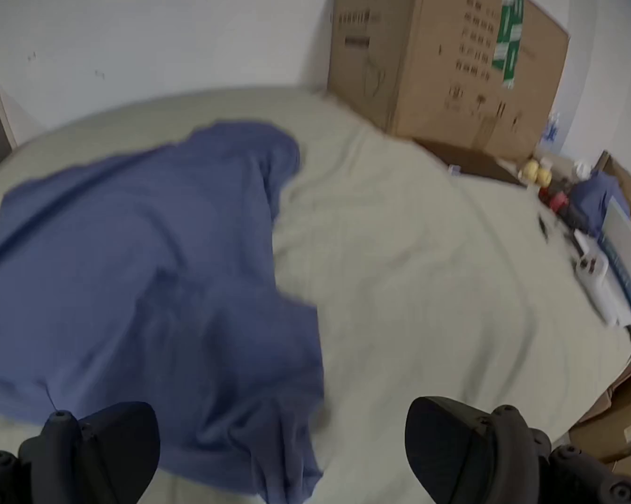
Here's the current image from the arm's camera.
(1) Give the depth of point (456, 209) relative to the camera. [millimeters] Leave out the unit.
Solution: 339
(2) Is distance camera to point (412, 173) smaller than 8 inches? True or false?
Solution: False
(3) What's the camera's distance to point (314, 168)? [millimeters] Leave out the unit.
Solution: 363
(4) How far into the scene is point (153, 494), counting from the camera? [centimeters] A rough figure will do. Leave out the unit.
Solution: 10
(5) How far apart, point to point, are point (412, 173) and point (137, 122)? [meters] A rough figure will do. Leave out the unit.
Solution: 0.62
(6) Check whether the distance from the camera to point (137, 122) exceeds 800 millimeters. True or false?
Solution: False
